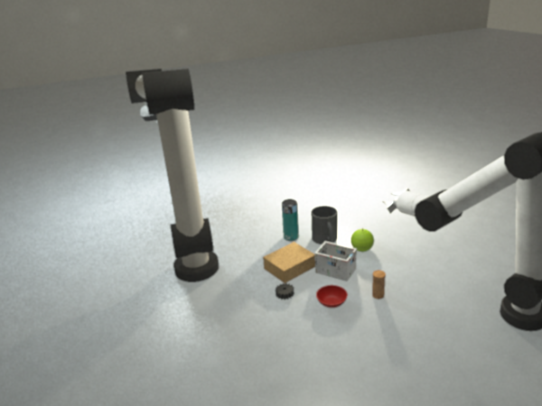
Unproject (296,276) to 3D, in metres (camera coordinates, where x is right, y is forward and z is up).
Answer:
(0.075, 1.375, -0.213)

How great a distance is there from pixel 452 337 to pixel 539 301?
0.724 ft

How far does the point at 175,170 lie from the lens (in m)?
1.241

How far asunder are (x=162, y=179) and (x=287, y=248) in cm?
85.4

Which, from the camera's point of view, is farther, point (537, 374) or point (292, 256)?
point (292, 256)

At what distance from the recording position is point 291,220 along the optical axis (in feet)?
4.967

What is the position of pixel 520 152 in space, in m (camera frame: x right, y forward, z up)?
(0.534, 0.975, 0.109)

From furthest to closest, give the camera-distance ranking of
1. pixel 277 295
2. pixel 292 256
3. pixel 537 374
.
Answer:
pixel 292 256
pixel 277 295
pixel 537 374

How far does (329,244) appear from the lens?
4.597 ft

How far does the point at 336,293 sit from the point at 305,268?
0.143m

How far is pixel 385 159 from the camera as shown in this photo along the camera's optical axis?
212.5 centimetres

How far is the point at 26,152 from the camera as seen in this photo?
2.468 m

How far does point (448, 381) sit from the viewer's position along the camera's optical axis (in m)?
1.002

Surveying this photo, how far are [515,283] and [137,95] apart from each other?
3.927 ft

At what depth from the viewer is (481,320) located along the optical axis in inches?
45.48

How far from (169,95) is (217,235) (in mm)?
613

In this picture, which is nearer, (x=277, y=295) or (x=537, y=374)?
(x=537, y=374)

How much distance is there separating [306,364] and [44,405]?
55.6 centimetres

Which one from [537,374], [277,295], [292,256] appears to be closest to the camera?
[537,374]

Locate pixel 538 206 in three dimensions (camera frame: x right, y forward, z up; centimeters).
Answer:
(59.2, 100.7, -0.7)

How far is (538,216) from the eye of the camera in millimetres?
1015

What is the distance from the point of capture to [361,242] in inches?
56.24
